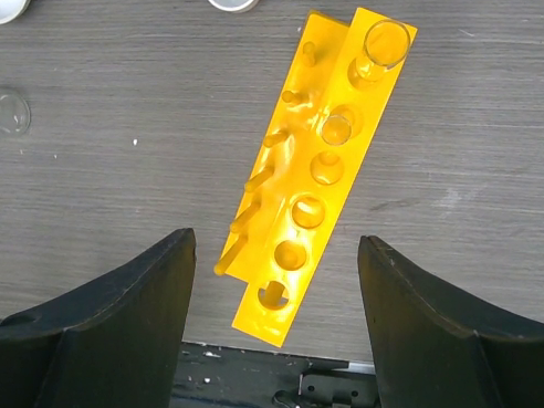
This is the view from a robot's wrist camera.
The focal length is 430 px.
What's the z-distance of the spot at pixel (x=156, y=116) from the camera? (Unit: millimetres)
Approximately 379 millimetres.
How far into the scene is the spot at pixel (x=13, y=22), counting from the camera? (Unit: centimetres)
Approximately 38.1 centimetres.
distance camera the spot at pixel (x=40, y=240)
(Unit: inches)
Approximately 16.7 inches.
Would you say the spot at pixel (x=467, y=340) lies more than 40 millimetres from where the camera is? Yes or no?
Yes.
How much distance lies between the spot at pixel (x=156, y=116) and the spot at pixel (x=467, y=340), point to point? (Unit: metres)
Approximately 0.356 metres.
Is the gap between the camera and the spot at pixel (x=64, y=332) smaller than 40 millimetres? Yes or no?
No.
